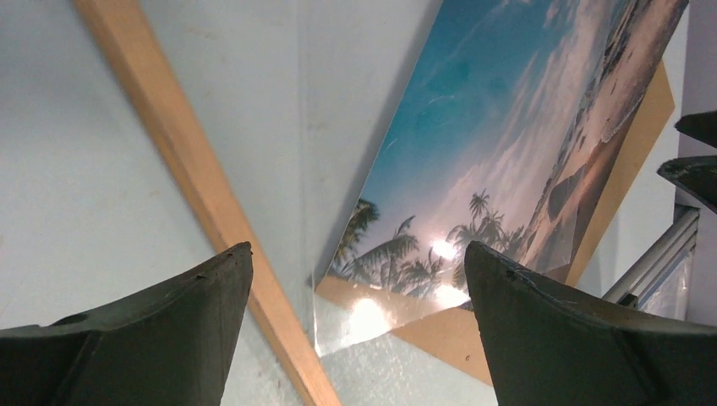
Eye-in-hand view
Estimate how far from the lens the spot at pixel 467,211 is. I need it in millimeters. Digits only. 290
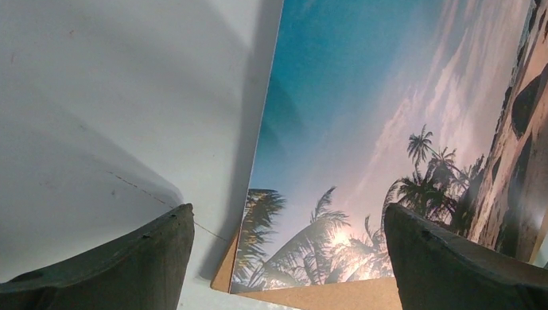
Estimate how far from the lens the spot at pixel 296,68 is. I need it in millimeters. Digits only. 163
